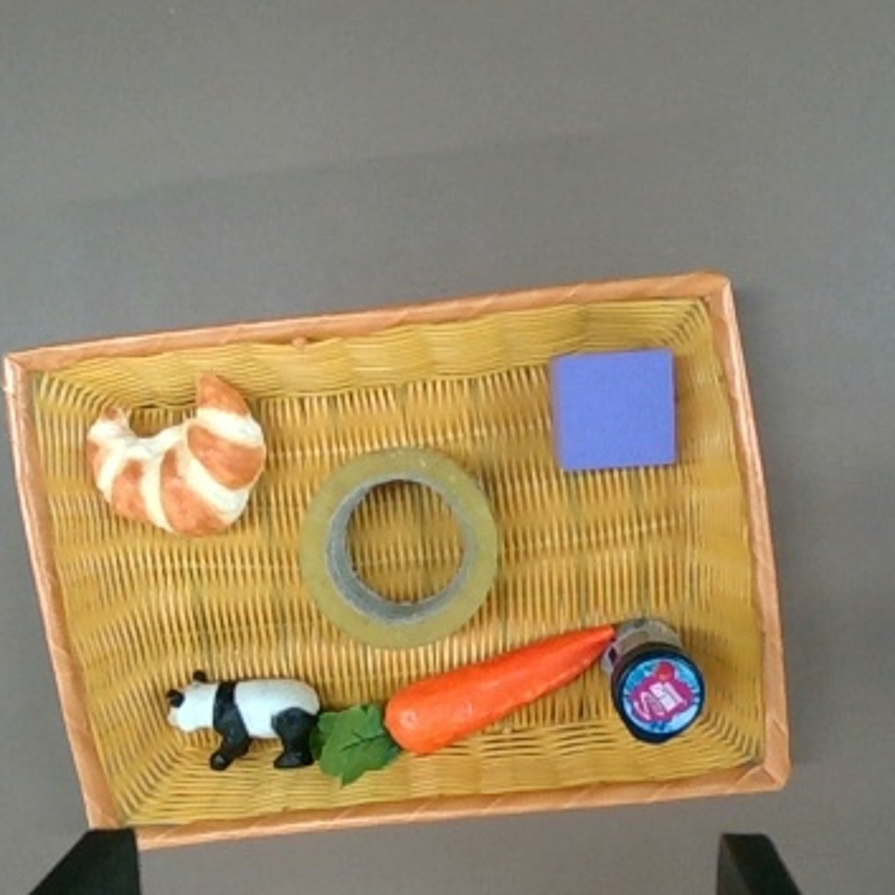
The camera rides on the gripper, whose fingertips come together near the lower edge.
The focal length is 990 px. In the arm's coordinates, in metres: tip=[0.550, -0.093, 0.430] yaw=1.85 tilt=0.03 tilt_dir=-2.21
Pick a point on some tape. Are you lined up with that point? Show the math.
Tape: pixel (389, 624)
Spot straight below the gripper: (486, 588)
Error right in the picture ≈ -0.055 m
Error up in the picture ≈ -0.021 m
Picture right, in the arm's axes = (cos(yaw), sin(yaw)) = (cos(1.85), sin(1.85)) = (-0.276, 0.961)
Picture up, in the arm's axes = (-sin(yaw), cos(yaw)) = (-0.961, -0.276)
Move = error right × picture right + error up × picture up = -0.055 × (-0.276, 0.961) + (-0.021) × (-0.961, -0.276) = (0.035, -0.047) m
Goal = tip + move = (0.550, -0.093) + (0.035, -0.047) = (0.585, -0.140) m
Length of the move = √(0.035² + (-0.047)²) = 0.059 m
Lined up (within 0.02 m)? 0.059 ≥ 0.02, so no
